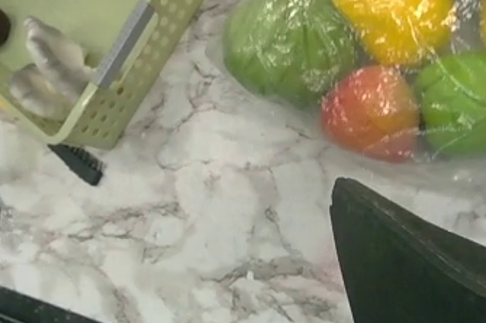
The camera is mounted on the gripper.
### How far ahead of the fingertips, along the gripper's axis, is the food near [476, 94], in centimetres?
14.8

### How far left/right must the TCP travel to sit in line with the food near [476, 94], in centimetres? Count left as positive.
-18.3

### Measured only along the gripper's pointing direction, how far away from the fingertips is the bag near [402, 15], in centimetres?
20.4

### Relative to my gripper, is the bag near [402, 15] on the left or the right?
right

